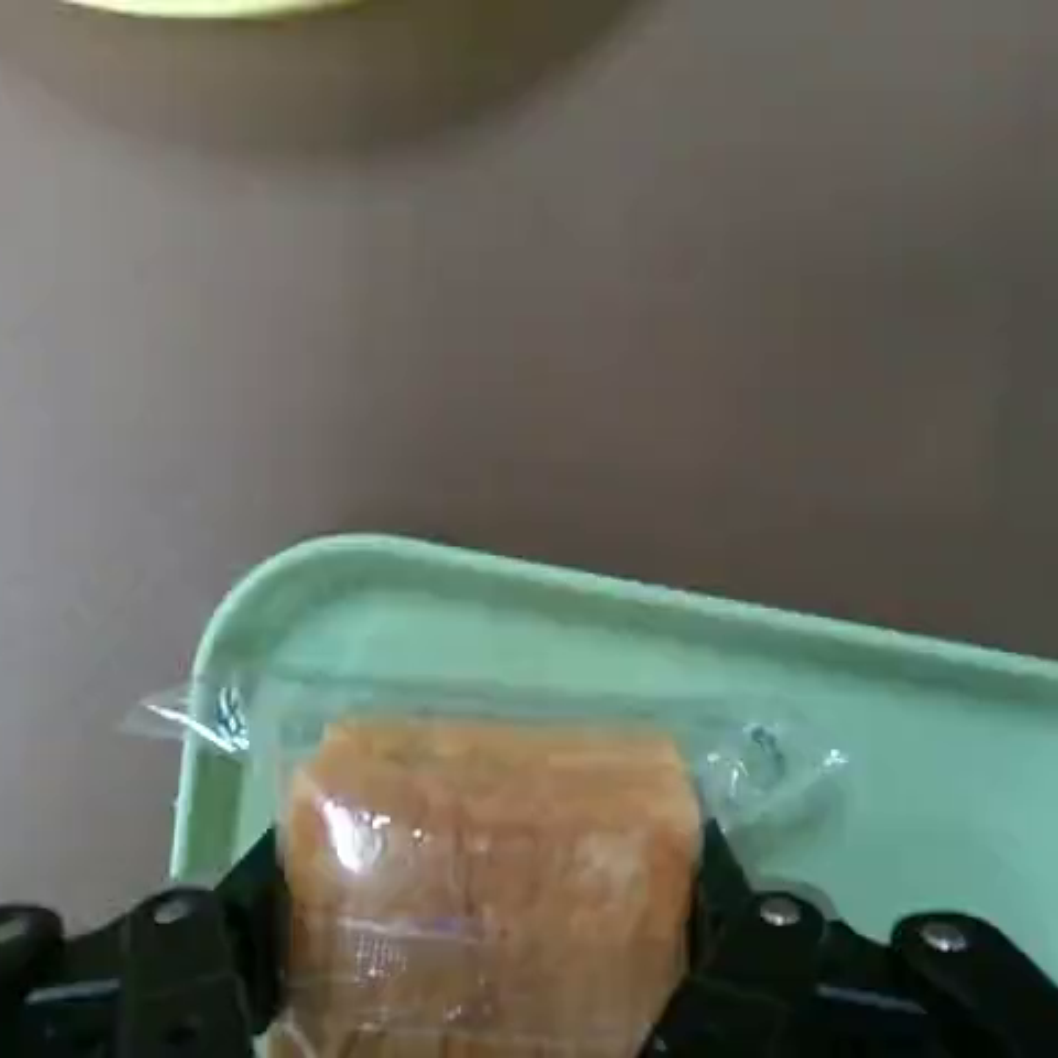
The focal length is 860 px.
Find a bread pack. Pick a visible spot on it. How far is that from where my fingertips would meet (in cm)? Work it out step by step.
Where the fingertips would meet: pixel (507, 818), depth ≈ 15.6 cm
Bread pack: pixel (490, 869), depth ≈ 11.5 cm
Ahead = object depth - fingertip depth = 11.5 - 15.6 = -4.1 cm
Right of the fingertips ≈ 0.0 cm
Down from the fingertips ≈ -0.6 cm
Distance = √(ahead² + right² + down²) = √((-4.1)² + 0.0² + (-0.6)²) = 4.1 cm
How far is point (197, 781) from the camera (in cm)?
17.1
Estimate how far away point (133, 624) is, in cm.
17.7
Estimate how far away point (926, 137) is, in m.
0.156
